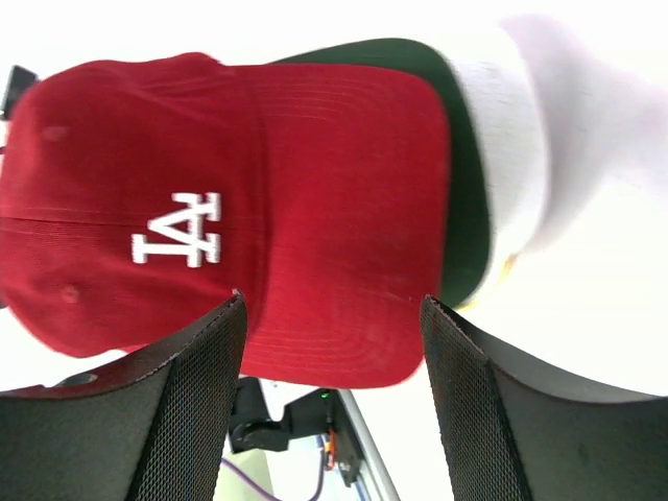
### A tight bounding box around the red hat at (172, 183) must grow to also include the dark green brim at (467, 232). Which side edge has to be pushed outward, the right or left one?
Right

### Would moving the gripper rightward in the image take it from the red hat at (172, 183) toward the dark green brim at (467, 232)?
Yes

